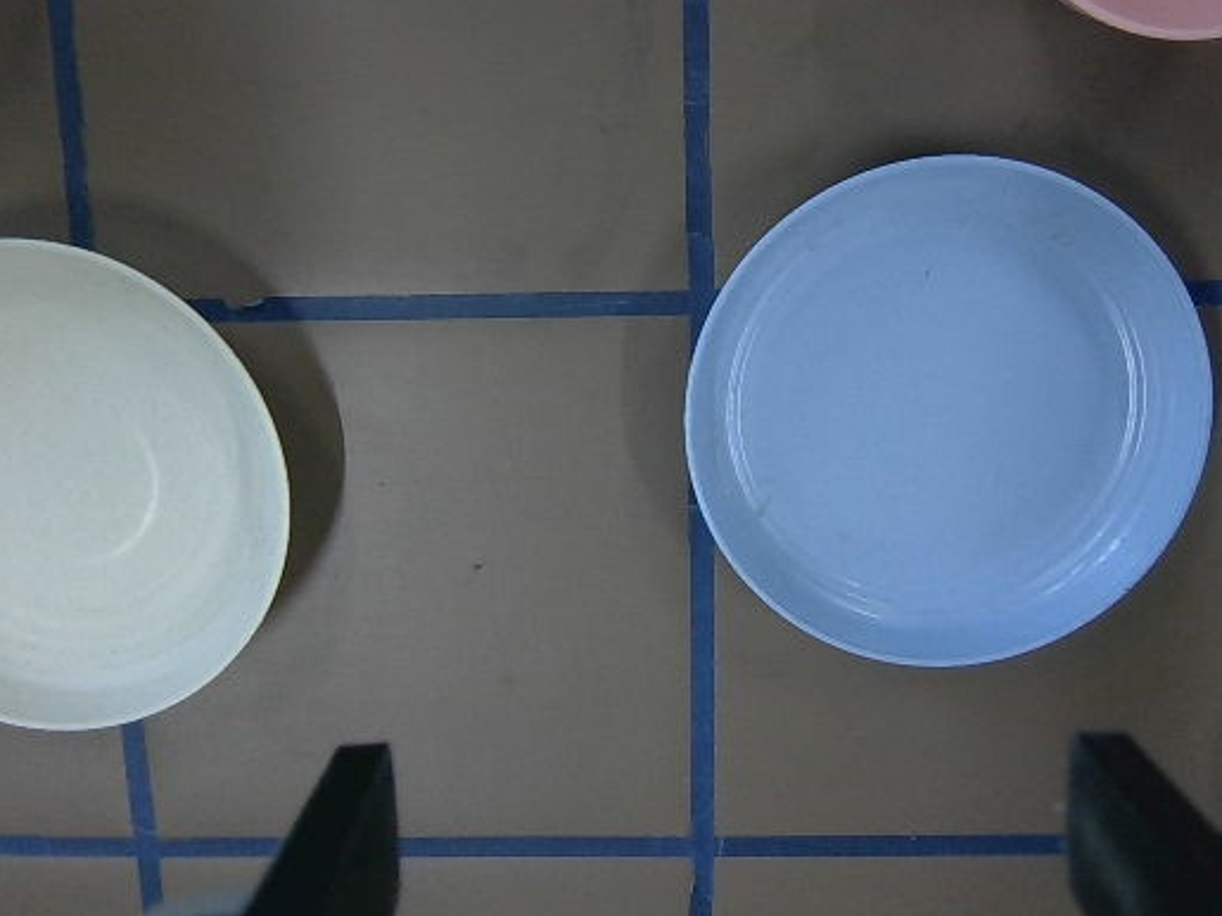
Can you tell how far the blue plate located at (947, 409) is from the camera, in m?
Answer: 0.44 metres
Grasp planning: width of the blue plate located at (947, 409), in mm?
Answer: 203 millimetres
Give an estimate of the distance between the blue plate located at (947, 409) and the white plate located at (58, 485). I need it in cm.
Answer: 37 centimetres
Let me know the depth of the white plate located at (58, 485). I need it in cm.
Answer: 45 centimetres
